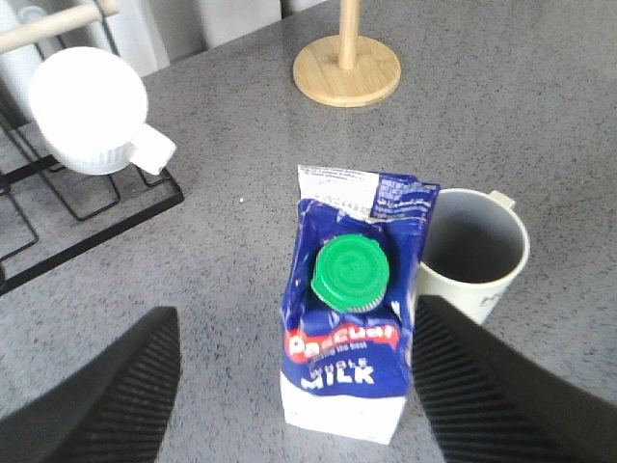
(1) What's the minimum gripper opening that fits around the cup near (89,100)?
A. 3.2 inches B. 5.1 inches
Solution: A
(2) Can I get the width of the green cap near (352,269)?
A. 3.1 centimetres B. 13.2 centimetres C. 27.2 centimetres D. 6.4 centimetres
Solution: A
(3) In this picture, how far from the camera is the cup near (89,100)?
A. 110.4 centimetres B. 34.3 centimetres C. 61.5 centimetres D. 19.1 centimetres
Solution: B
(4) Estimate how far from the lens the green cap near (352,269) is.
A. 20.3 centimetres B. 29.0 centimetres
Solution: A
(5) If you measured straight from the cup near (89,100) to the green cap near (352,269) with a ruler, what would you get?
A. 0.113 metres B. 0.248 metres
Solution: B
